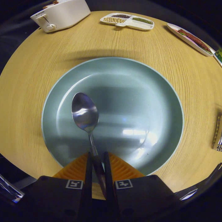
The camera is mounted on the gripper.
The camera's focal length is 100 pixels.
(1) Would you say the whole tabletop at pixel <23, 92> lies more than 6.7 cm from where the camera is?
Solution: yes
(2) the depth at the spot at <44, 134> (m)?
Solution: Roughly 0.128 m.
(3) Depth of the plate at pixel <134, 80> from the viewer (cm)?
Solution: Its depth is about 15.2 cm.
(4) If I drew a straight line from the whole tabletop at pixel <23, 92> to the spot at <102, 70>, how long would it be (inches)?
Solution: They're about 7.5 in apart.
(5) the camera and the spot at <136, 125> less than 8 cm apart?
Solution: no
